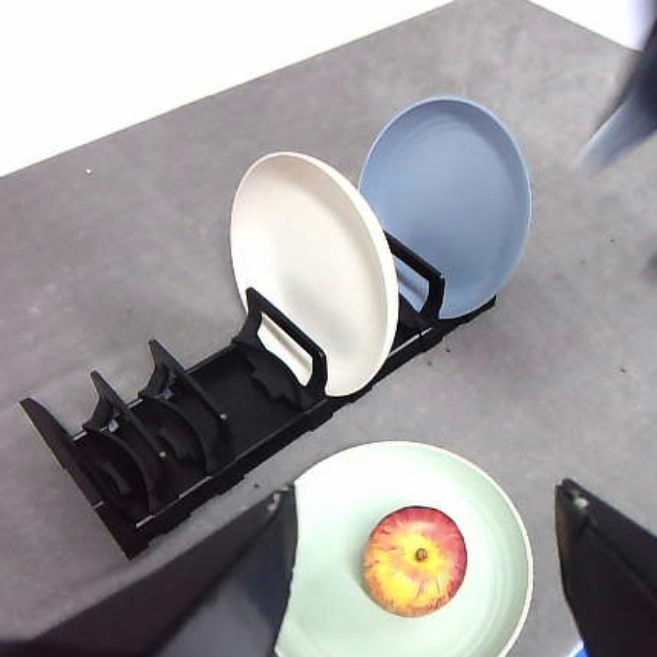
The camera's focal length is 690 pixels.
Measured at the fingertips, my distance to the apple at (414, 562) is 0.350 m.
